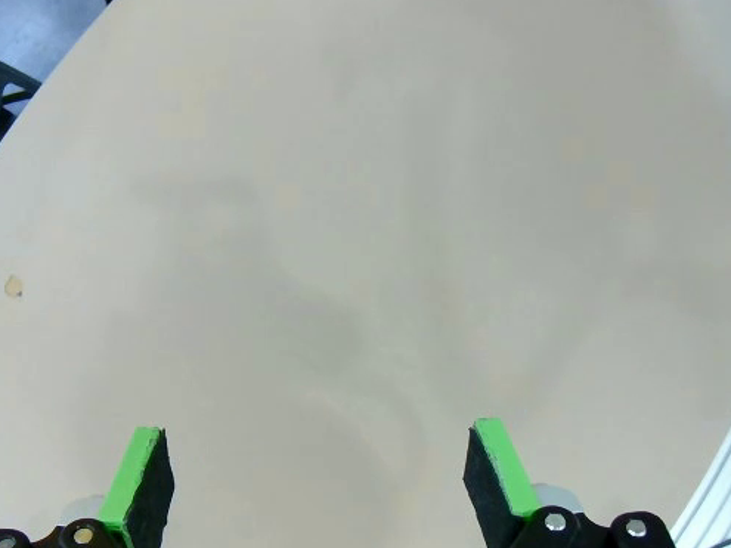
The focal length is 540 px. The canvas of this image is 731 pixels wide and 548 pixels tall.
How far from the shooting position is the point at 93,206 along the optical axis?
352mm

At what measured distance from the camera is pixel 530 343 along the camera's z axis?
332mm

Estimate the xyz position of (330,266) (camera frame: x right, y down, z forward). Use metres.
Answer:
(-0.023, -0.005, 0.342)

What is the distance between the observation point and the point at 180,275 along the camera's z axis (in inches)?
13.49

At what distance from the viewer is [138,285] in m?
0.342

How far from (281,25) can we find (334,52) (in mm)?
49

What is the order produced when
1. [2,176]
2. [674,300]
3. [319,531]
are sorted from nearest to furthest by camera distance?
[319,531], [674,300], [2,176]

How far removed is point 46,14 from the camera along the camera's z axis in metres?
1.353

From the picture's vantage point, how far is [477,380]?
32.9 centimetres

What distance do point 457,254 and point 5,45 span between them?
1732mm

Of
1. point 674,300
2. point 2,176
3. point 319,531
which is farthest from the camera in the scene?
point 2,176

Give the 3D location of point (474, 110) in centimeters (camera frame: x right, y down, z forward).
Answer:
(7.8, -11.4, 35.9)

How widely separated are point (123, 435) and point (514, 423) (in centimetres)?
25.9

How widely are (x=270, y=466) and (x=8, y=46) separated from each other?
171.3 centimetres

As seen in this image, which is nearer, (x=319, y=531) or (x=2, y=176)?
(x=319, y=531)

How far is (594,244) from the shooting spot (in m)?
0.342

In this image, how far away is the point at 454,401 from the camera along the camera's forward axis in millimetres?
327

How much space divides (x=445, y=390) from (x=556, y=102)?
0.218 meters

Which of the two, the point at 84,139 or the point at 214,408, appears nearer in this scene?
the point at 214,408

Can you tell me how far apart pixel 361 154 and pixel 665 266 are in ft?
0.746

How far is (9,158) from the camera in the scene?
362mm

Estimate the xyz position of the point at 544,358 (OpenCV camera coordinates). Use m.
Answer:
(0.116, 0.053, 0.330)

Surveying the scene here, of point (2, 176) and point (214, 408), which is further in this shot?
point (2, 176)
